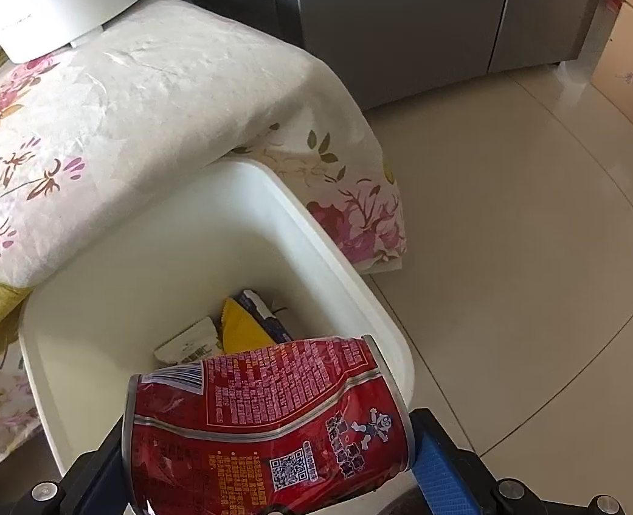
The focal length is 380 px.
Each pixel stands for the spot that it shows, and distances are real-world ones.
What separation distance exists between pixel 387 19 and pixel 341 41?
0.08 meters

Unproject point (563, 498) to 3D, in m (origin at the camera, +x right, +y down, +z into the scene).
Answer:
(0.353, 0.305, 0.350)

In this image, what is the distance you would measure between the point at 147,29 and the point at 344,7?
9.52 inches

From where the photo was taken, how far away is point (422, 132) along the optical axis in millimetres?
623

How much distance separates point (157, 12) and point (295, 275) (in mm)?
346

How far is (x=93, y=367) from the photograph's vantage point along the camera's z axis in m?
0.28

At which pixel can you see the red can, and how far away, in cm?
[270, 434], 9.3 cm

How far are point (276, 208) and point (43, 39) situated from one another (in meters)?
0.37

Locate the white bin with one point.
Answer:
(286, 236)

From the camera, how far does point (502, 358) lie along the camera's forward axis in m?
0.45

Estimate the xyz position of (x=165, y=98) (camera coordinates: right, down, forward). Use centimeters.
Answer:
(-10.4, -11.9, 23.8)

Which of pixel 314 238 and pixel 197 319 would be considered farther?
pixel 197 319

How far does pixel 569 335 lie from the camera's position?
456mm

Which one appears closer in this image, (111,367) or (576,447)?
(111,367)

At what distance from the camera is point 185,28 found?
301 millimetres

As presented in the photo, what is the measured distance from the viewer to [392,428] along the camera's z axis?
0.300 feet

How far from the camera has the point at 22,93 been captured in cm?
29.7

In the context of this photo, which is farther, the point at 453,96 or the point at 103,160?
the point at 453,96

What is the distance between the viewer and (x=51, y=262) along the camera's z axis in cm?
18.6
